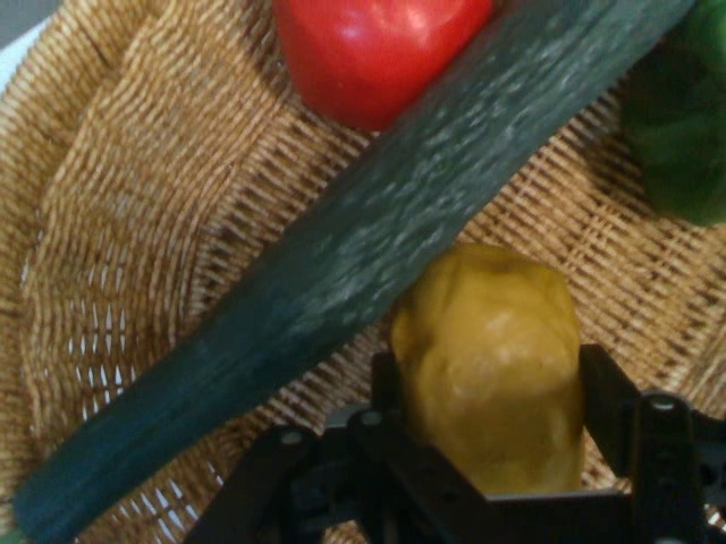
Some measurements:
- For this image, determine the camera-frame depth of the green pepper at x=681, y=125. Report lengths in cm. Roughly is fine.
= 21
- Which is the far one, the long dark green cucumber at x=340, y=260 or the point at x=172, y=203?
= point at x=172, y=203
